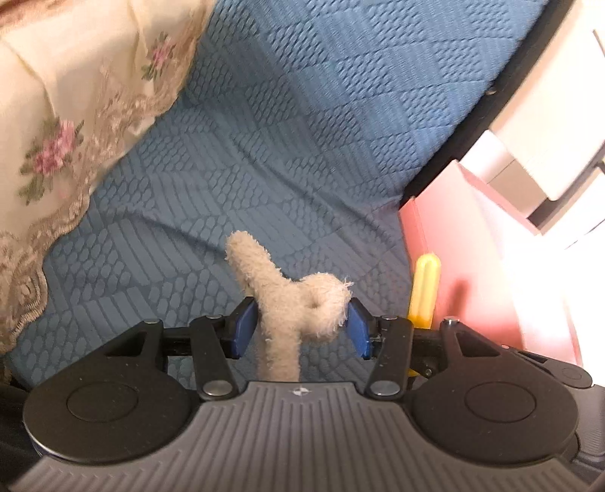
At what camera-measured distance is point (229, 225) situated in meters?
0.269

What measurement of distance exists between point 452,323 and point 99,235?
255 mm

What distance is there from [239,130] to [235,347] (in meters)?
0.330

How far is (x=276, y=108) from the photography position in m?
0.357

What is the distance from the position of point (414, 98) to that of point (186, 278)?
348mm

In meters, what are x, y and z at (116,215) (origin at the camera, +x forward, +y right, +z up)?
(0.215, -0.165, 0.020)

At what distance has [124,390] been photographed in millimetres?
52

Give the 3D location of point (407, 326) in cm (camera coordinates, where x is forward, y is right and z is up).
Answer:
(9.3, 3.8, -3.2)

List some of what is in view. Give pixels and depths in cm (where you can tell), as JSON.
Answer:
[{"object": "cream lace floral cloth", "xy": [68, 125]}, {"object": "blue quilted cover", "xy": [303, 133], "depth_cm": 37.7}, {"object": "fuzzy beige hair clip", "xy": [291, 299], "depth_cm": 14.0}]

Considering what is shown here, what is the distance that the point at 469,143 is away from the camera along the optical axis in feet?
1.091

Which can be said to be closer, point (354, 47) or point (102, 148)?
point (102, 148)

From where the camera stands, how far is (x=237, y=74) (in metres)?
0.323

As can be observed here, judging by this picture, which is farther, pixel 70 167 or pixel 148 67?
pixel 148 67

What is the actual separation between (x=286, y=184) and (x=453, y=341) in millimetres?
288

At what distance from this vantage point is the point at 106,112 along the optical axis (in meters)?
0.195

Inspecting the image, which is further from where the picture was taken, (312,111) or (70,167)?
(312,111)

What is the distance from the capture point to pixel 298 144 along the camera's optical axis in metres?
0.380

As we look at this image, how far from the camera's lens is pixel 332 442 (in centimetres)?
4.4
